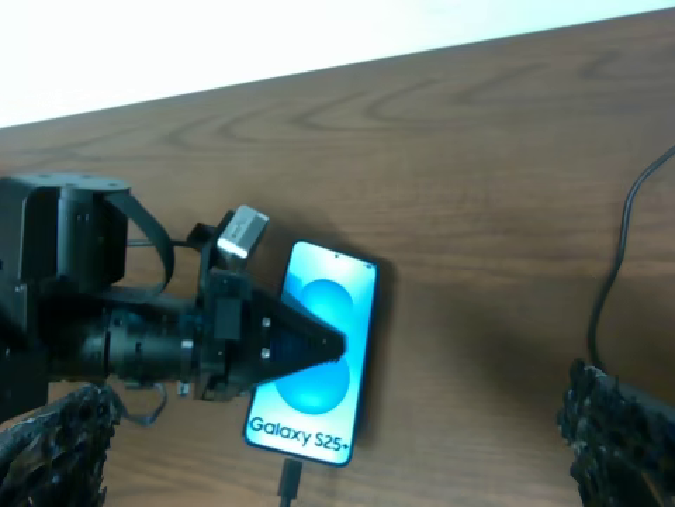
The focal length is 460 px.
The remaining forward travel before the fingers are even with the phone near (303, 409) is 6 inches.
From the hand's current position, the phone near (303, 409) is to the left.
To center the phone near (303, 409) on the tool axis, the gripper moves 1 inch left and 6 inches down.
